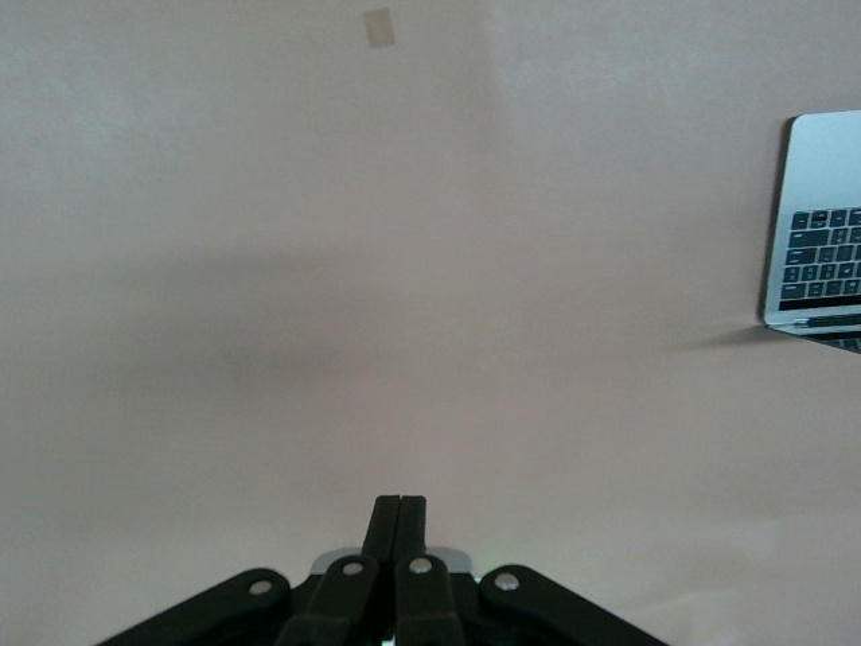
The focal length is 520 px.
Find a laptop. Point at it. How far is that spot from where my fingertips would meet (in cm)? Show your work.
Where the fingertips would meet: pixel (402, 526), depth: about 16.4 cm
Laptop: pixel (811, 299), depth: about 54.7 cm
Ahead = object depth - fingertip depth = 54.7 - 16.4 = 38.3 cm
Right of the fingertips: about 41.0 cm
Down from the fingertips: about -9.3 cm
Distance = sqrt(ahead^2 + right^2 + down^2) = sqrt(38.3^2 + 41.0^2 + (-9.3)^2) = 56.9 cm
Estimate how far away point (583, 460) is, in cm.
61.1
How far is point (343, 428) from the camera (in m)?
0.590
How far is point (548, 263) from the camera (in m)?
0.532
